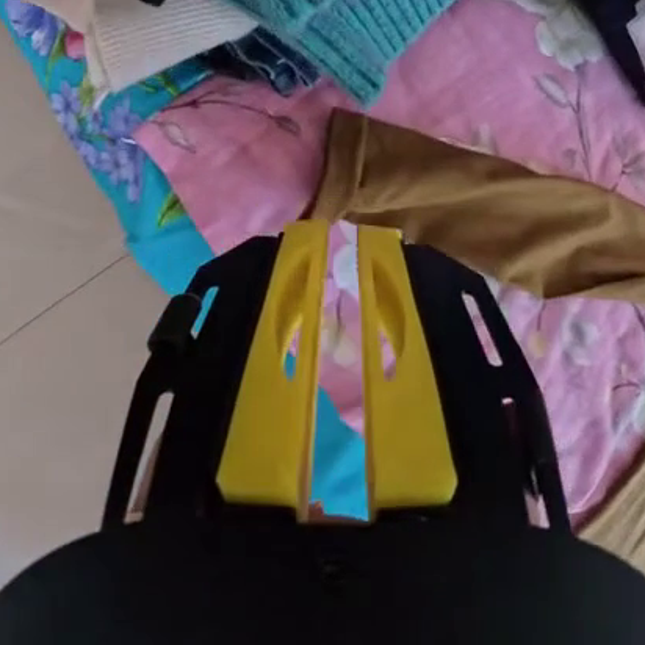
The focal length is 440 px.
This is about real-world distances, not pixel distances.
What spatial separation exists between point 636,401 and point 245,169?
0.418 metres

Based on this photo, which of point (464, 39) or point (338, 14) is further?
point (464, 39)

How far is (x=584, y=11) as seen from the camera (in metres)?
0.308

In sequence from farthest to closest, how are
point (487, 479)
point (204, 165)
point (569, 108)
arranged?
point (569, 108), point (204, 165), point (487, 479)

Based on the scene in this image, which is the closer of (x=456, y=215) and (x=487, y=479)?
(x=487, y=479)

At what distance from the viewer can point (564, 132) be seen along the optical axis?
0.316 metres

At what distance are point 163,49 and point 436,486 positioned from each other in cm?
22.4

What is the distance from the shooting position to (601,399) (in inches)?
14.23

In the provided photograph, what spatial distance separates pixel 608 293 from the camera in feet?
1.096

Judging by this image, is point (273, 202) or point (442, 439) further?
point (273, 202)

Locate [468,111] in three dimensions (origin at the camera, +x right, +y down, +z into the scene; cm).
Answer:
(11.1, -15.5, 29.3)

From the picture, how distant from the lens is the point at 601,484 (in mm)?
383

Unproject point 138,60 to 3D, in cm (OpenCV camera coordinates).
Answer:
(-9.5, -12.5, 18.3)

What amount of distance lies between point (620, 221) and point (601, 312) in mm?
83

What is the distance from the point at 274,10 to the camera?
0.519 feet

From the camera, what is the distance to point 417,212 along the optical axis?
0.294 meters

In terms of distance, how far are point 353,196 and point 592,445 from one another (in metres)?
0.320

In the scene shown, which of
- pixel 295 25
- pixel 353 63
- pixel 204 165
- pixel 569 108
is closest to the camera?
pixel 295 25

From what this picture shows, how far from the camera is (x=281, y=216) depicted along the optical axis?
0.905 ft

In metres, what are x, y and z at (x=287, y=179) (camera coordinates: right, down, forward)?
(-0.024, -0.091, 0.273)

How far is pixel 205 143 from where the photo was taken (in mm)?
262

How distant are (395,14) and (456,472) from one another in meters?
0.227

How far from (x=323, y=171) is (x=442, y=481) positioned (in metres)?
0.242
